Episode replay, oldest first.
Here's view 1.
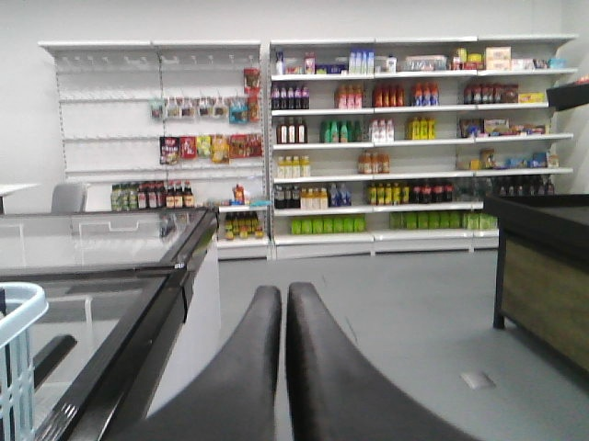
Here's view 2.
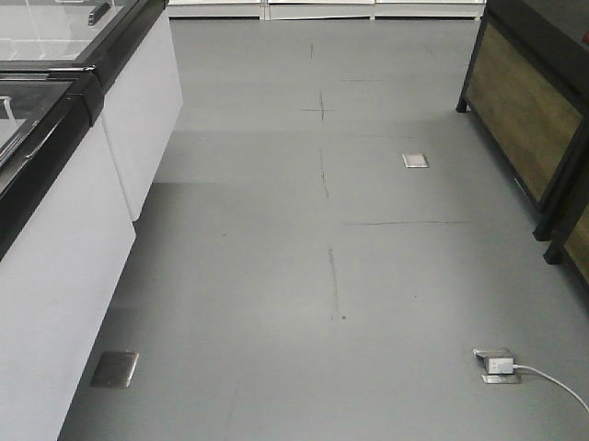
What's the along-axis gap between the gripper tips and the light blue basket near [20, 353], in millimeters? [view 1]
The fingertips would come level with the light blue basket near [20, 353] after a forward move of 234 millimeters.
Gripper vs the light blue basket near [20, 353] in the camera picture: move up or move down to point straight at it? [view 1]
In the wrist camera frame, the gripper points at the light blue basket near [20, 353] by going down.
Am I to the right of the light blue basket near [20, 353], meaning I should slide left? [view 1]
Yes
